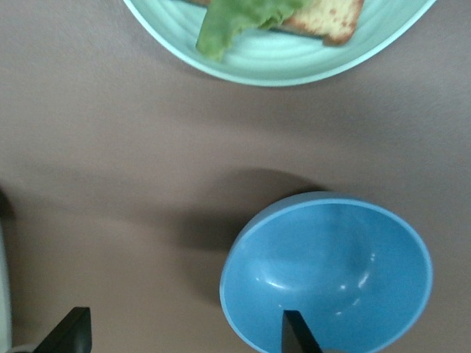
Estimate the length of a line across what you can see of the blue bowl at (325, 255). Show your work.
Physical size ≈ 13.2 cm
Edge pixels: (221, 276), (431, 274)
Size in the image = √((431 − 221)² + (276 − 274)²) = 210 px
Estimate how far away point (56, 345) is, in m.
0.117
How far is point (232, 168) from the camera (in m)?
0.241
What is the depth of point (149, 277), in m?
0.286
